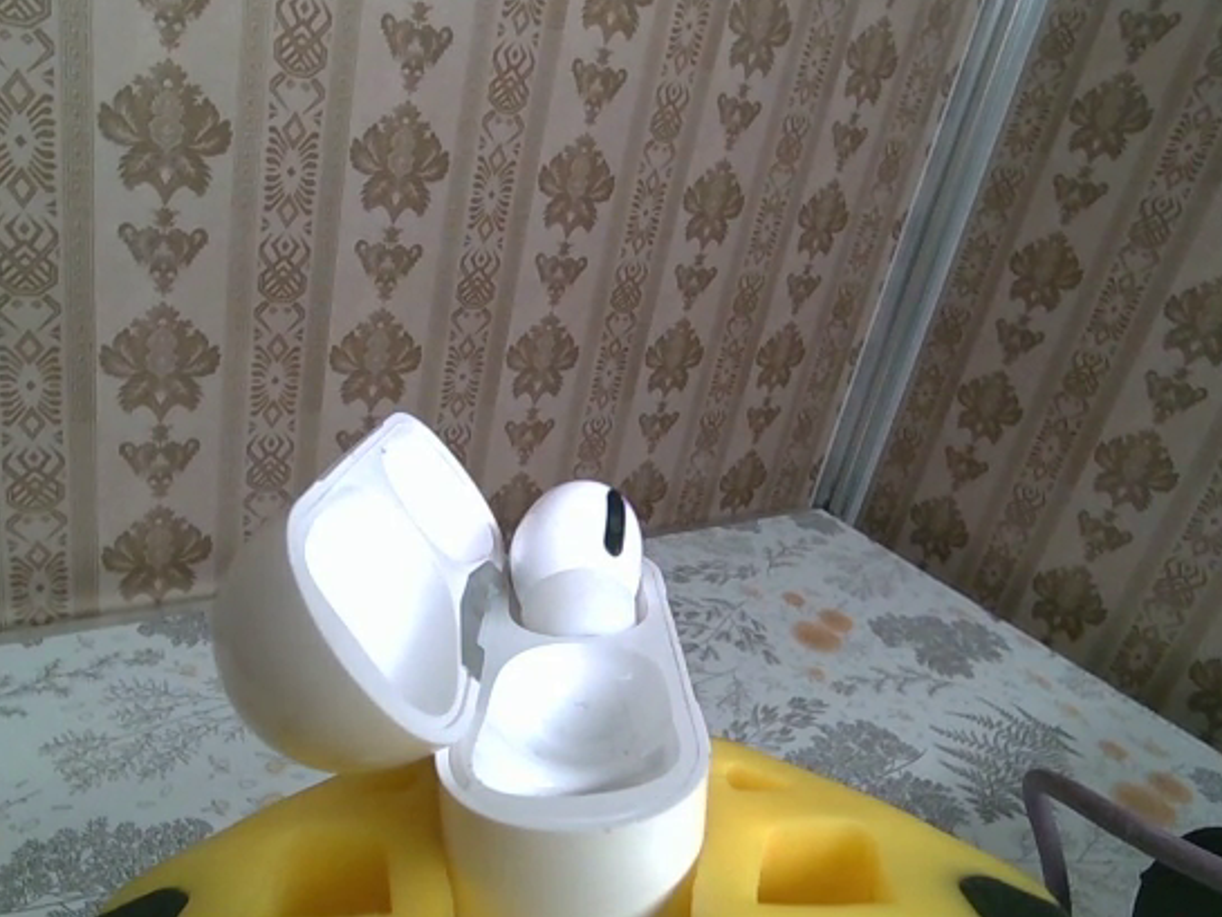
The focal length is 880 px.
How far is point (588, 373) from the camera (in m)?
0.728
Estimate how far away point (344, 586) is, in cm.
6.4
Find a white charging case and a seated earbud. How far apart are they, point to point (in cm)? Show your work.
White charging case: at (371, 642), depth: about 6.3 cm
Seated earbud: at (575, 559), depth: about 9.0 cm
Difference across the image: about 1.6 cm
Depth difference = 9.0 - 6.3 = 2.7 cm
Total distance = sqrt(difference across the image^2 + depth difference^2) = sqrt(1.6^2 + 2.7^2) = 3.1 cm
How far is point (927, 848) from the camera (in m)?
0.066
